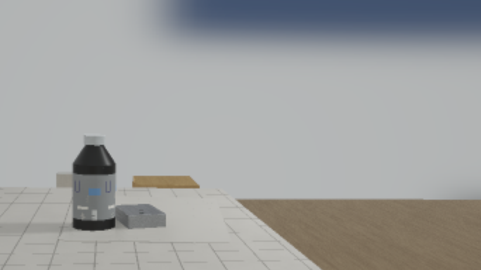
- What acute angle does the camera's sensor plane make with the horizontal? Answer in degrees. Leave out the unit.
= 87
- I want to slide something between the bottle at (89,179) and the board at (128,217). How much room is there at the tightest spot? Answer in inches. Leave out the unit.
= 0.5
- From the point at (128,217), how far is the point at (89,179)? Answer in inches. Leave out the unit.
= 3.1
